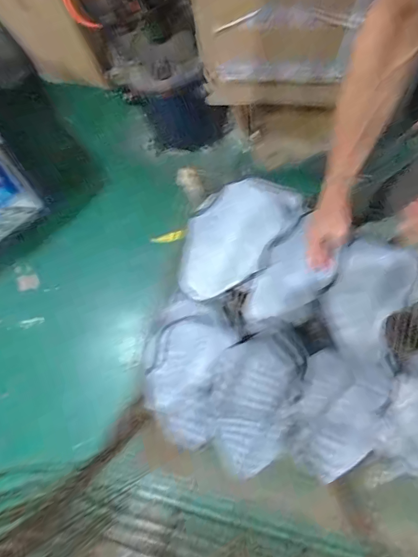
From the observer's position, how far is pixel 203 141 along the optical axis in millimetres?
1228

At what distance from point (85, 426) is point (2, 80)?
1.460m

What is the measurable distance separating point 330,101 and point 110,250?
3.409 ft

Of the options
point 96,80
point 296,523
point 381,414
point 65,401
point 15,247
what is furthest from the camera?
point 96,80

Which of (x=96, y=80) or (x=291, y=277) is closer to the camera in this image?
(x=291, y=277)

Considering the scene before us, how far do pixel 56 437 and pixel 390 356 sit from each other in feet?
4.071

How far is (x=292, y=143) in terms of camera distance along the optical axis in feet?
3.927

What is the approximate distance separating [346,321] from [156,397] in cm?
46.0

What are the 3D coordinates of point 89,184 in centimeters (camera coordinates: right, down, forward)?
(-47.2, -38.8, 121.7)

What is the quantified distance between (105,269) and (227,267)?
0.835 metres

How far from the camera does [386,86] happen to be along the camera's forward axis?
32.4cm

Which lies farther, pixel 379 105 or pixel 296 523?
pixel 296 523

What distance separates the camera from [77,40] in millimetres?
1286

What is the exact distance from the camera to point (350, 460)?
70.3 cm

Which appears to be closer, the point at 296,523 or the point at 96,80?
the point at 296,523

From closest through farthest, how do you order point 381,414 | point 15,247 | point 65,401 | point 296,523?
point 381,414
point 296,523
point 15,247
point 65,401

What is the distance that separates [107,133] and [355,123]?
3.817ft

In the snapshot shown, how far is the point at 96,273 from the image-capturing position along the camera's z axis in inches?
54.31

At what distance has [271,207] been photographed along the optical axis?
68.9cm

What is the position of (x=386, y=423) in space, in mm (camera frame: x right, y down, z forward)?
(398, 316, 689)

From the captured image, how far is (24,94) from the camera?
1299 mm

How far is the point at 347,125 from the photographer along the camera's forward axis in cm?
38.8

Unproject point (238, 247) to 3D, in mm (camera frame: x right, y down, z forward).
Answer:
(73, -78, 706)
